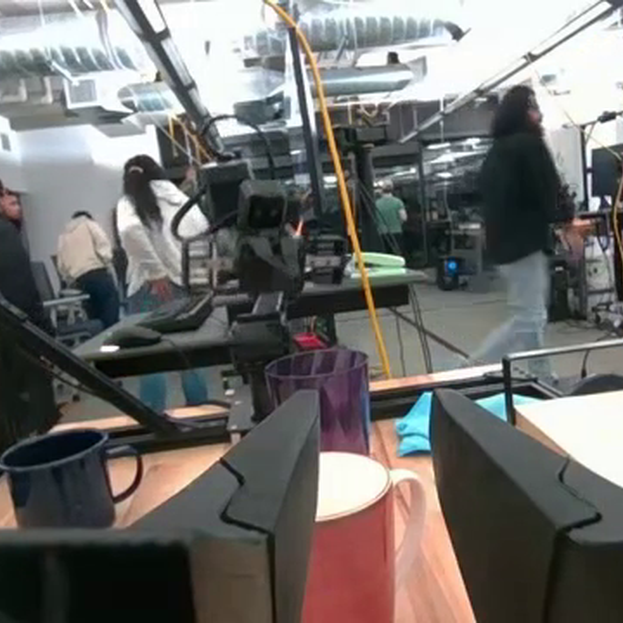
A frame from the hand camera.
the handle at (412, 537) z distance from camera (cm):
39.1
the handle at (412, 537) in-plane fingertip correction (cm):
right: 4.5, then down: 22.6
